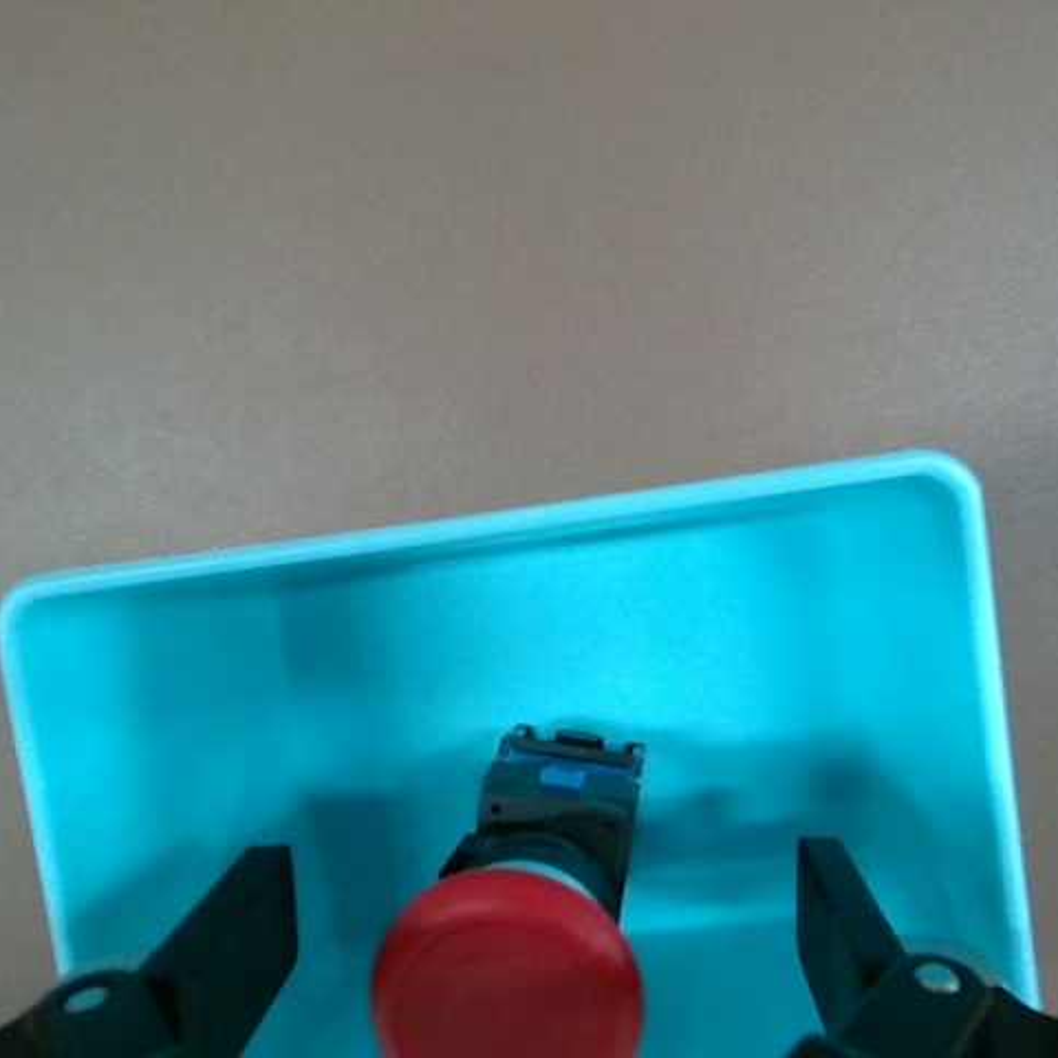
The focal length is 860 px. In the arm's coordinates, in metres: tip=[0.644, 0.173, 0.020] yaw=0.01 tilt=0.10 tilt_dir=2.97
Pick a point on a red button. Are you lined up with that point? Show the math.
Red button: pixel (508, 973)
Going straight down, the gripper lands at: (550, 861)
Gap right in the image ≈ 0.002 m
Gap up in the image ≈ 0.006 m (measured in the arm's xy plane; from this camera angle, the point appears below the landing spot)
Image right, in the arm's axes = (cos(yaw), sin(yaw)) = (cos(0.01), sin(0.01)) = (1.000, 0.010)
Image up, in the arm's axes = (-sin(yaw), cos(yaw)) = (-0.010, 1.000)
Move = gap right × image right + gap up × image up = 0.002 × (1.000, 0.010) + 0.006 × (-0.010, 1.000) = (0.002, 0.006) m
Goal = tip + move = (0.644, 0.173) + (0.002, 0.006) = (0.646, 0.179) m
Distance to move = √(0.002² + 0.006²) = 0.006 m
Lined up (within 0.02 m)? 0.006 < 0.02, so yes
